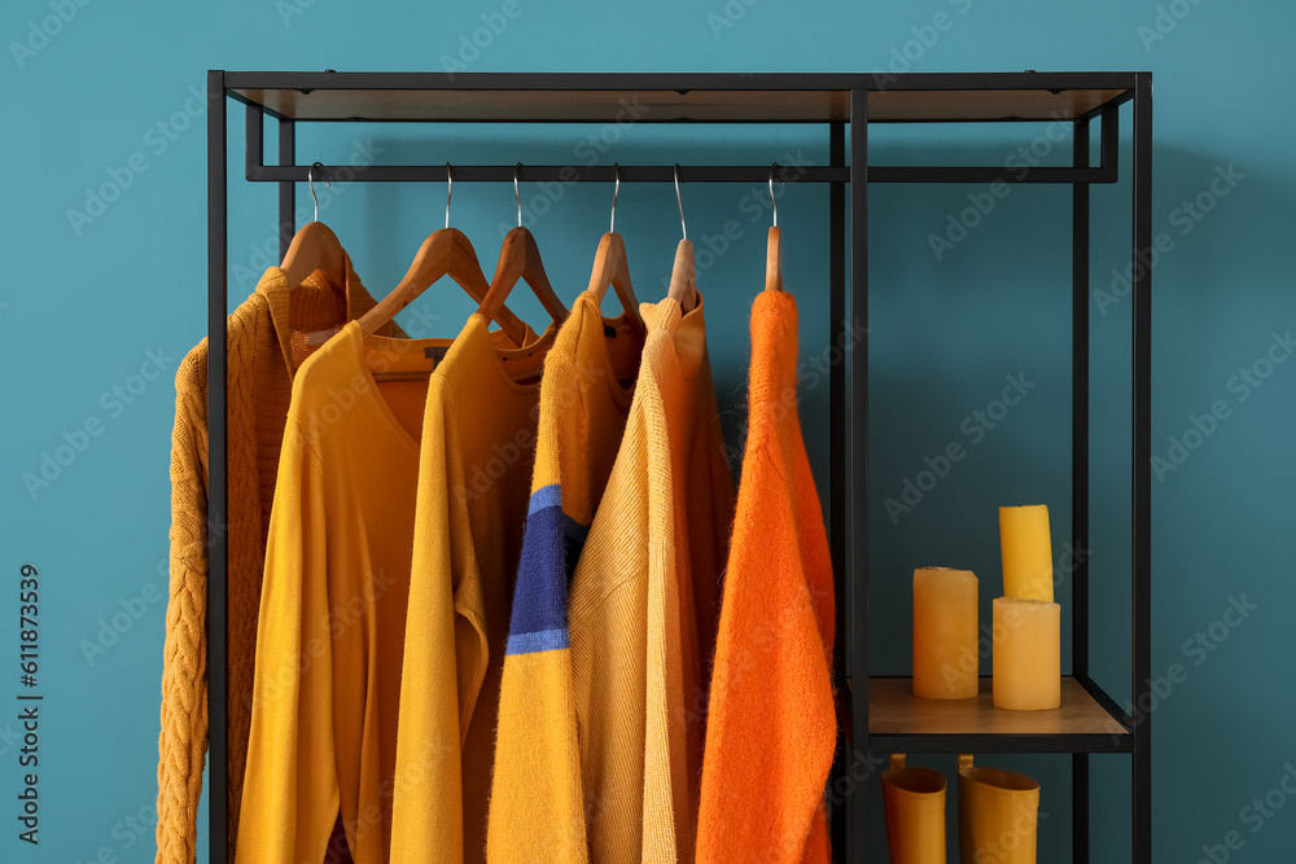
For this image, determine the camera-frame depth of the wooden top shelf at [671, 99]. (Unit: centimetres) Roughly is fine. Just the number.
160
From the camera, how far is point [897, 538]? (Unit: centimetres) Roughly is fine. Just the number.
191
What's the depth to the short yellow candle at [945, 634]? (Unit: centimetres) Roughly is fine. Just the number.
164
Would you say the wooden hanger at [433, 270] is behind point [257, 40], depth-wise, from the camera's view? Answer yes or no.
No.
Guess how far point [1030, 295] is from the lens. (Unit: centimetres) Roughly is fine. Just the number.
190
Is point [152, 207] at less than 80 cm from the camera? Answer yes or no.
No.
